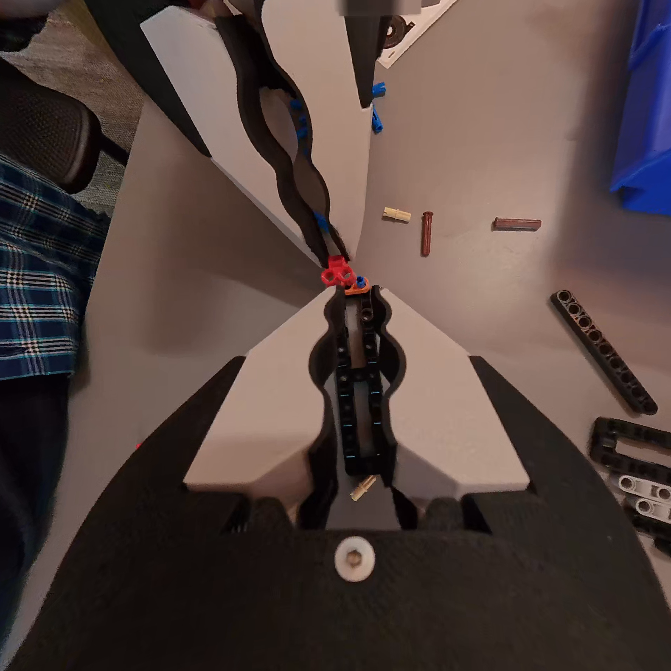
For this image, determine the depth of the tan pin at [397, 214].
Options: 19.1 cm | 27.1 cm
=> 19.1 cm
How much extra depth does pixel [90, 51] have over pixel [594, 373]?
Options: 110.6 cm | 54.7 cm | 13.4 cm | 27.1 cm
=> 110.6 cm
So how far is the tan pin at [397, 214] from pixel [7, 226]?
Options: 81.2 cm | 22.3 cm | 154.9 cm | 42.5 cm
=> 22.3 cm
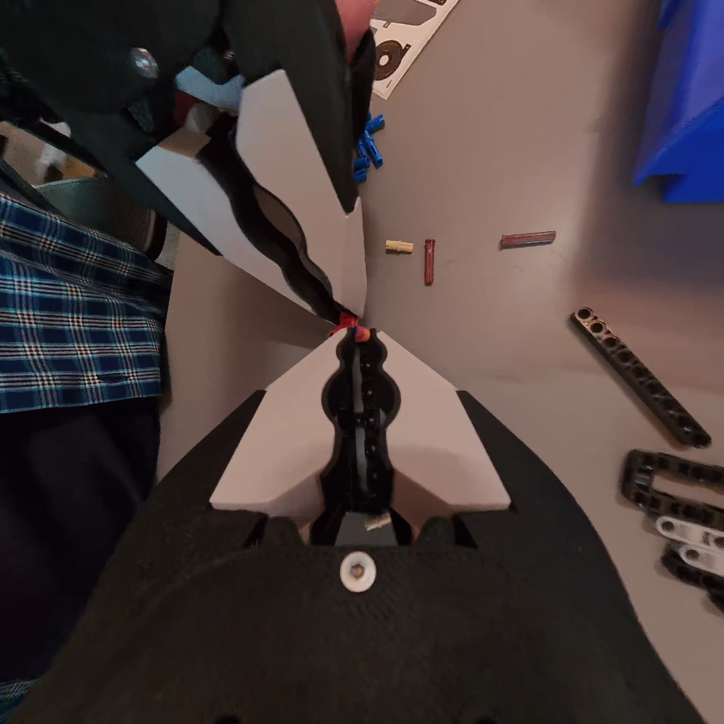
For this image, determine the depth of the tan pin at [399, 246].
Options: 17.4 cm | 29.4 cm | 83.6 cm | 49.6 cm
=> 17.4 cm
So how far is the instruction sheet at [407, 51] from the tan pin at [399, 246]?
Options: 27.9 cm | 18.5 cm | 8.2 cm | 12.3 cm
=> 12.3 cm
